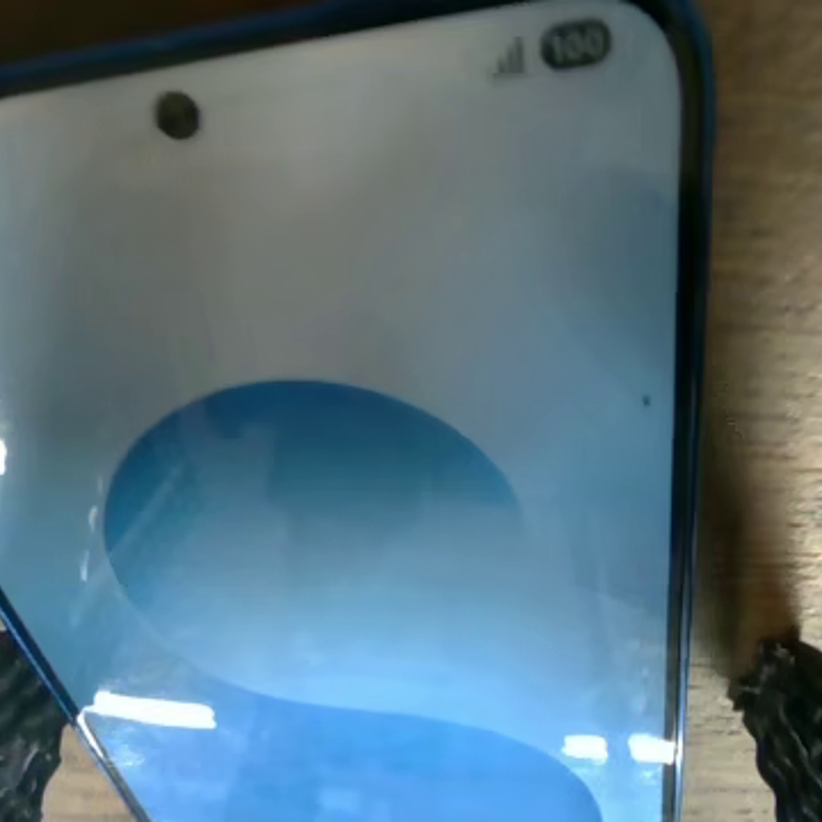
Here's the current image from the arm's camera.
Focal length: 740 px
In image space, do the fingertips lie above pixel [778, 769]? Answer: Yes
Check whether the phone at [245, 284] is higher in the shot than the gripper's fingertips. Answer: Yes
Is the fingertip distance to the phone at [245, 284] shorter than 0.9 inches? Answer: No
